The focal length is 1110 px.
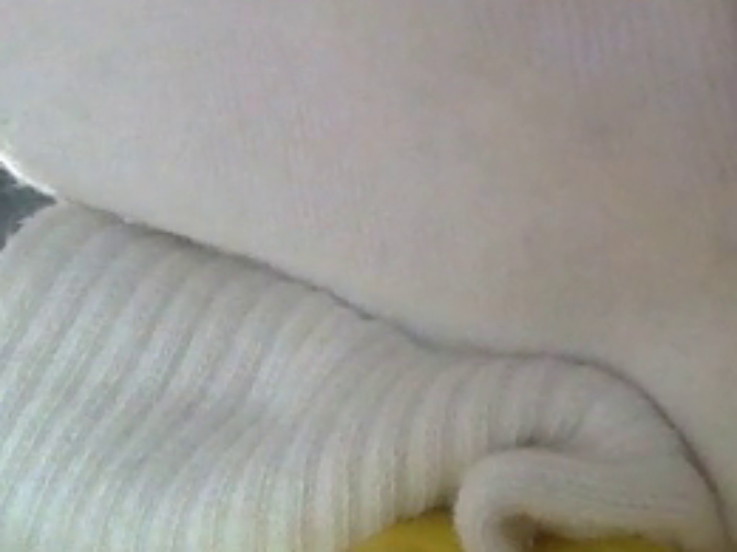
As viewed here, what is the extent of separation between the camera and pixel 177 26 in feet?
0.291

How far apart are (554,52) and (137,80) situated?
4.0cm

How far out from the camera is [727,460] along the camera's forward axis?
0.078 meters

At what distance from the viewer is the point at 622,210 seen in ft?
0.240

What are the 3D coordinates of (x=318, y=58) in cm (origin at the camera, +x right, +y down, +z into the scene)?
(-0.4, -1.6, 8.1)

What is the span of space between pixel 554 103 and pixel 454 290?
1.9cm

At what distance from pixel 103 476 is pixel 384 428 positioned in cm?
2.6

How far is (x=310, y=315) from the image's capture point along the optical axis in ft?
0.309

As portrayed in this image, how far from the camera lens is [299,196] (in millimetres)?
90

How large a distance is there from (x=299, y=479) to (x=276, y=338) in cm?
1.2

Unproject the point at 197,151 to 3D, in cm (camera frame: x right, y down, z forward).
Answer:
(-1.4, -1.1, 9.4)

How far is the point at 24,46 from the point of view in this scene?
10.1cm

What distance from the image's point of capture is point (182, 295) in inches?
3.91

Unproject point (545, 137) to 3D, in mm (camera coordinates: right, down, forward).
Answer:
(12, -9, 73)

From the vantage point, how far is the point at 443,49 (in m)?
0.074

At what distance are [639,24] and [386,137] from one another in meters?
0.023

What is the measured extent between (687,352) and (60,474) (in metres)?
0.055

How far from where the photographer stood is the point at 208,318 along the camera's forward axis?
0.098 m
